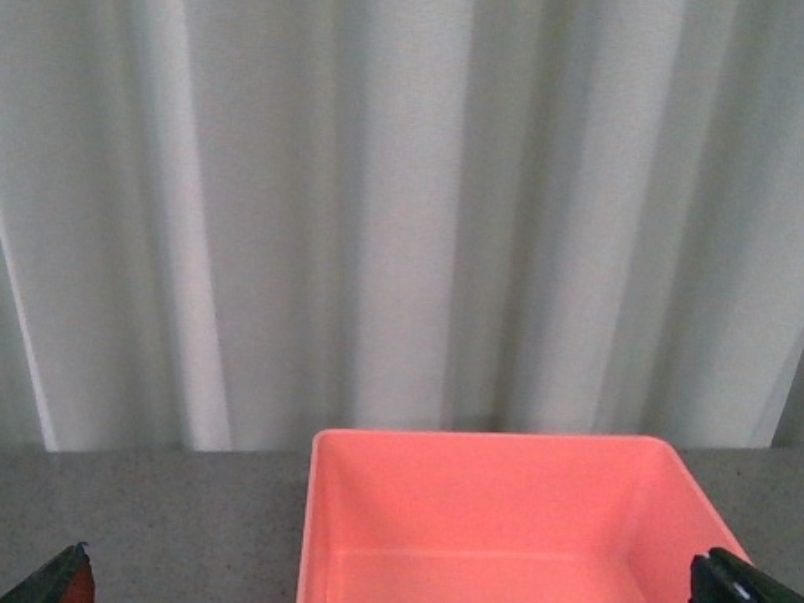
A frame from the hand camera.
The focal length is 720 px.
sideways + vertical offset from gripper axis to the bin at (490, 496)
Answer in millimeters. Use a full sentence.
Aligning the claw with the bin at (490, 496) in the end effector's frame takes 115 millimeters to the right and 248 millimeters down.

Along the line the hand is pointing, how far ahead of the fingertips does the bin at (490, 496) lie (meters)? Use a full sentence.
The along-axis distance from the fingertips to the bin at (490, 496) works out to 0.344 meters.

